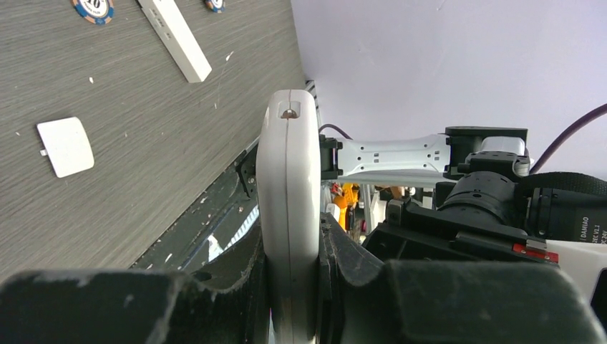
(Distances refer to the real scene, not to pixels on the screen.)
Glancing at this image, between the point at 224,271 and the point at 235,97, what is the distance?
476mm

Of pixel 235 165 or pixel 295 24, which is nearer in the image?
pixel 235 165

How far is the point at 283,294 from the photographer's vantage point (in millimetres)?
97

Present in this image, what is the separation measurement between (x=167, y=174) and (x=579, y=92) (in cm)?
80.0

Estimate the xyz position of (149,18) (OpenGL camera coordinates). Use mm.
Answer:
(-175, 175, -348)

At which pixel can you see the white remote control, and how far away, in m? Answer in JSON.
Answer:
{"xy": [288, 216], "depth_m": 0.082}

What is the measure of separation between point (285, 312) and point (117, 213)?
29.7 centimetres

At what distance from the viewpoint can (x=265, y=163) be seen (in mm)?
78

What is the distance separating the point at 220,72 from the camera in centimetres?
47.3

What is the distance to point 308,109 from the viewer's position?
91 millimetres

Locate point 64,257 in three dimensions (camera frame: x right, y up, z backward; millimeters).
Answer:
(-220, -78, -281)

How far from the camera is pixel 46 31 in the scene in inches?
10.23

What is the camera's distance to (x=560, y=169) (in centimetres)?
73.0

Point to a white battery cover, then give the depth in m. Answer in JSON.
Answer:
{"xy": [66, 147], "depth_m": 0.275}

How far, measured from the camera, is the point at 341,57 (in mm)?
758

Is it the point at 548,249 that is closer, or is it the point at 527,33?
the point at 548,249

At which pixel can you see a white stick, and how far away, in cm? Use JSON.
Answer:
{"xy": [175, 39], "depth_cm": 36.1}

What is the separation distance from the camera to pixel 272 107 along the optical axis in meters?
0.092

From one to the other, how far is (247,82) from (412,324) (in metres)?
0.550

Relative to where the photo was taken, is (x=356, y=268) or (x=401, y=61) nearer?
(x=356, y=268)
